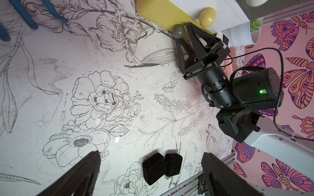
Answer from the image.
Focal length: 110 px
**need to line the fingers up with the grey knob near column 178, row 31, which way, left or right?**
Easy: right.

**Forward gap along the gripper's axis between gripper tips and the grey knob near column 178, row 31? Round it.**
Roughly 22 centimeters.

